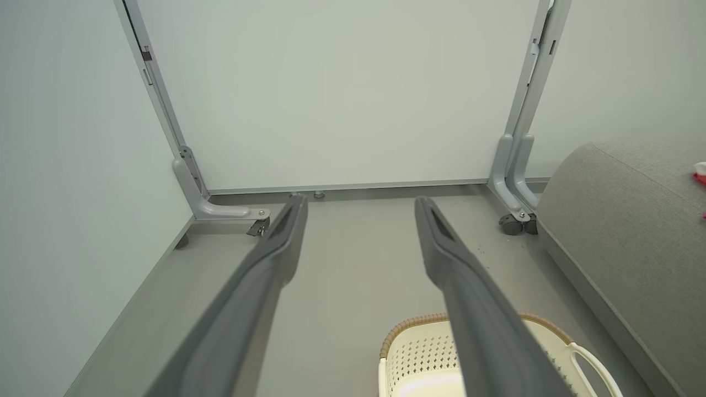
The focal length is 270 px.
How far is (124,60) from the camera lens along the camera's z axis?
51.9cm

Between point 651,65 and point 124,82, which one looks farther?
point 651,65

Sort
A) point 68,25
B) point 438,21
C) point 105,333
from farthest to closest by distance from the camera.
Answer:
point 438,21
point 105,333
point 68,25

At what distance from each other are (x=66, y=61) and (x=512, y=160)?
108.2 cm

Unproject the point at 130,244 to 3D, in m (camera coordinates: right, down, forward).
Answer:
(-0.462, 0.116, 0.543)

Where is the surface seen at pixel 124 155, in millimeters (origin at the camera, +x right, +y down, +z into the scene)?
(-461, -67, 527)

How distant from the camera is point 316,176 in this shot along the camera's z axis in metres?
0.864

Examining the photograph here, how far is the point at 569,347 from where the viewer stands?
38.4 cm

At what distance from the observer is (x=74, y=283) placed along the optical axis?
16.64 inches

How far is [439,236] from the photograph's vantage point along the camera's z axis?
86 mm

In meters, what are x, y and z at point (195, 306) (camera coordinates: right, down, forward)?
(-0.373, 0.278, 0.623)

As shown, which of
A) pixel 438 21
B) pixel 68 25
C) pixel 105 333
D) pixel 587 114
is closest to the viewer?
pixel 68 25

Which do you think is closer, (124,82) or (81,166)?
(81,166)

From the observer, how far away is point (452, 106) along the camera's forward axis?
76.4 centimetres

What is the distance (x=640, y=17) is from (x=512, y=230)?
0.649 metres

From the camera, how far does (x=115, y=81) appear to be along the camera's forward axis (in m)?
0.498

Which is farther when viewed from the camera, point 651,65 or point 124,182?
point 651,65

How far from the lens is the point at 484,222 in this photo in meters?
0.834

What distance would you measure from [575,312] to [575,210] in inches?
9.23

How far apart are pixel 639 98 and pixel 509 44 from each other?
479mm

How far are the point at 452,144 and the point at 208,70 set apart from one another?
709mm

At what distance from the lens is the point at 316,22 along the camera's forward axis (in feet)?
2.078

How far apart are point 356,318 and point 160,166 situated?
576 mm
